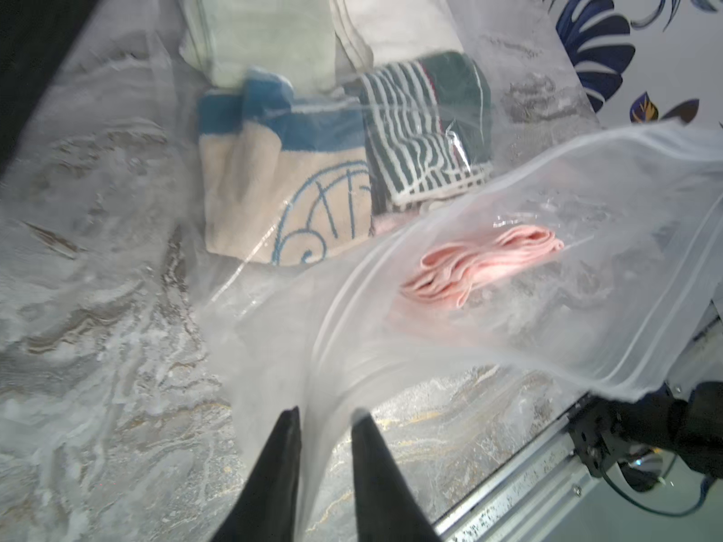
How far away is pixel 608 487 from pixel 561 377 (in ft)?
0.47

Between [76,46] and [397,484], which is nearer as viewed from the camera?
[397,484]

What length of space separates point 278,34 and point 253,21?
0.03 m

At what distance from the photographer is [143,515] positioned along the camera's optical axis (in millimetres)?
260

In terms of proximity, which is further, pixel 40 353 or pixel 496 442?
pixel 496 442

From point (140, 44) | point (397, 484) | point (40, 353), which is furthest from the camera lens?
point (140, 44)

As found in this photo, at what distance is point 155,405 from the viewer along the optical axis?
0.27 meters

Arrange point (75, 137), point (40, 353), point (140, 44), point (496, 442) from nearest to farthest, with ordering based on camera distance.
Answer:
point (40, 353) → point (75, 137) → point (140, 44) → point (496, 442)

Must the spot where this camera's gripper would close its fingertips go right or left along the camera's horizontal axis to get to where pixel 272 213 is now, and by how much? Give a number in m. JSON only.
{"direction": "left", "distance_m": 0.084}

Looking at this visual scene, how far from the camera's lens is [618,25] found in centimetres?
57.9

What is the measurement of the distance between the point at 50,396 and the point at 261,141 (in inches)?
11.56

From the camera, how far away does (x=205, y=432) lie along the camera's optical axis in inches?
11.26

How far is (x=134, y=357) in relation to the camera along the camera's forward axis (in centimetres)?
27.0

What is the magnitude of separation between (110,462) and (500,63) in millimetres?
709

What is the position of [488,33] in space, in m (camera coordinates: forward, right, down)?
(0.513, 0.207, -0.370)

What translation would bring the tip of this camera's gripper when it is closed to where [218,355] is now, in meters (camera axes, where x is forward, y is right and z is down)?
(0.201, -0.136, 0.034)

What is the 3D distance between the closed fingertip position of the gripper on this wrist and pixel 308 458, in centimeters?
2.3

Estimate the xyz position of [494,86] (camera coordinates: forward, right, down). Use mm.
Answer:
(499, 209, -277)

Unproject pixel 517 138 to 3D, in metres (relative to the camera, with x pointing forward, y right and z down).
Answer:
(0.500, 0.242, -0.196)

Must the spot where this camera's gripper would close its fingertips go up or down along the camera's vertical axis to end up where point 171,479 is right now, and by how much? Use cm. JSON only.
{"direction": "down", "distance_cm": 13.6}

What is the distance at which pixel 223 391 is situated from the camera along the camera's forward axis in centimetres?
29.6

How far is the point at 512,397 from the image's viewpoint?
42.8cm

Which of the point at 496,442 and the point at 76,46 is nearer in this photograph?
the point at 76,46

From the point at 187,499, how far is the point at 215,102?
1.233ft

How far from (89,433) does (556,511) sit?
0.53 meters

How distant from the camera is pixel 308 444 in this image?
10.7cm

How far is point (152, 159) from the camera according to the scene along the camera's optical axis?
0.29 meters
